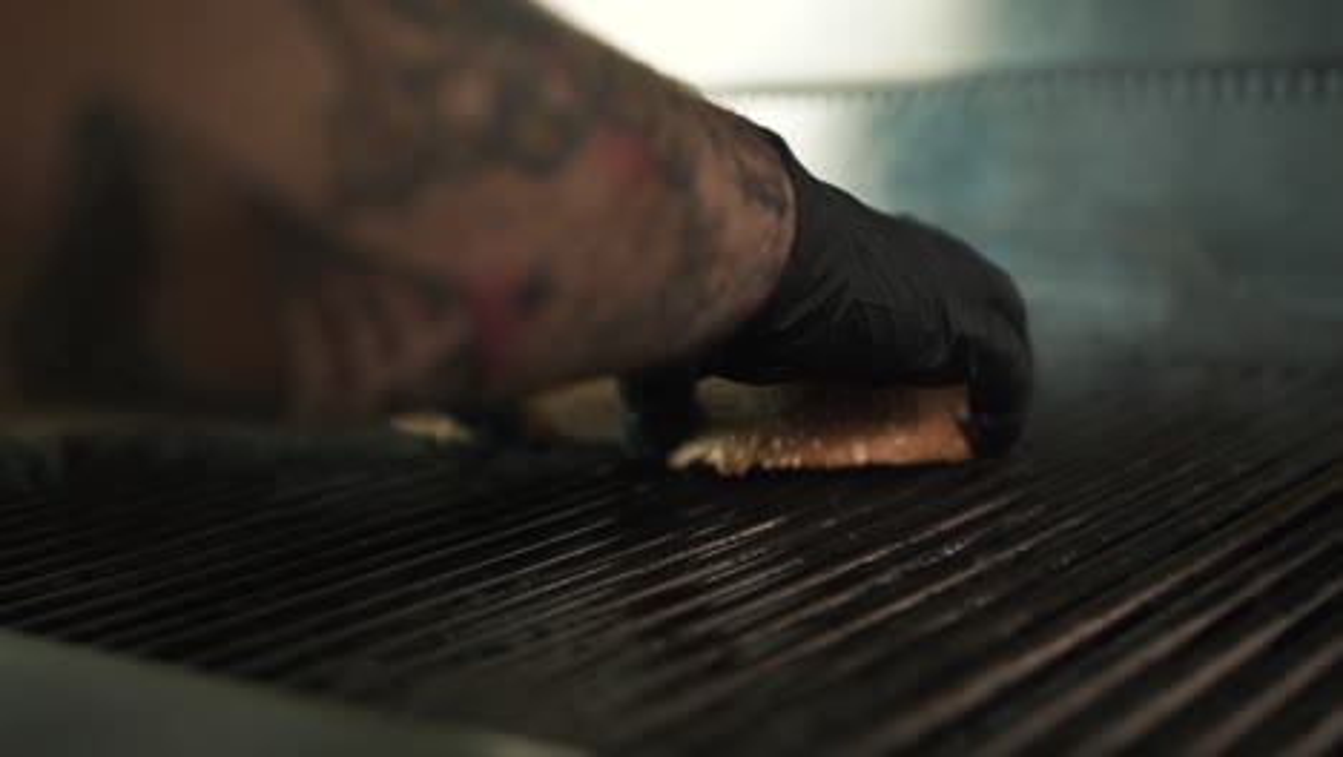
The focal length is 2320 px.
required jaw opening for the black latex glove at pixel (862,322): 8.5 cm
